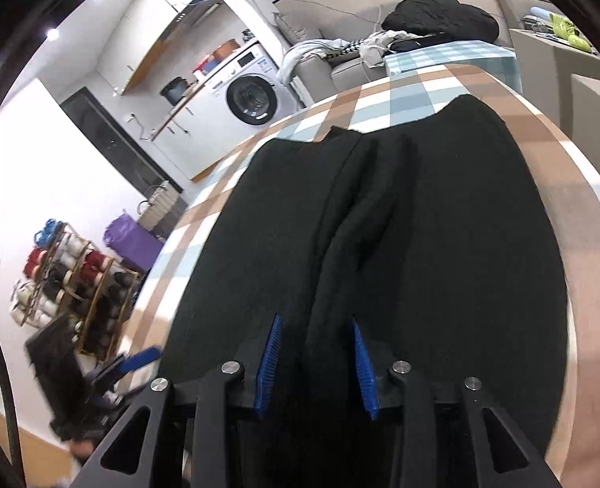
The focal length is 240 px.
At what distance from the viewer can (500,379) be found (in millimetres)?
79

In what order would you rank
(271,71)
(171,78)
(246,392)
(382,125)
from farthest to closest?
(171,78) → (271,71) → (382,125) → (246,392)

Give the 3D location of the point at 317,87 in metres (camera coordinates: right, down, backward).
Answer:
(0.129, -1.356, -1.821)

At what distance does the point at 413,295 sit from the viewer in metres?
0.136

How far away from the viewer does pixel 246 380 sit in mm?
72

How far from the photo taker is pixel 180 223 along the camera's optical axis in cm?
56.2

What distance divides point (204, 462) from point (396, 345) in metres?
0.115

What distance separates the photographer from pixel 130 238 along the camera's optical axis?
1546 mm

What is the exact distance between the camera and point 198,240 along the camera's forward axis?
0.409 m

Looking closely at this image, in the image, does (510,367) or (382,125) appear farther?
(382,125)

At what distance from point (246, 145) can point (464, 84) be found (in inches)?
23.24

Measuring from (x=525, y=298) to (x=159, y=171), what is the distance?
3.900 metres

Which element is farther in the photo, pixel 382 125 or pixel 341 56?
pixel 341 56

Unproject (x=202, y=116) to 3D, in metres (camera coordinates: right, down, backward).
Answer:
(-1.201, -1.576, -2.565)

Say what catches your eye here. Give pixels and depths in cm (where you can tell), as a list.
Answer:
- shoe rack (65, 281)
- garment (421, 245): 15.1 cm

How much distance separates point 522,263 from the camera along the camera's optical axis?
4.05 inches

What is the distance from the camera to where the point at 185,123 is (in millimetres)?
2687

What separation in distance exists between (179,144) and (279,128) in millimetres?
3118
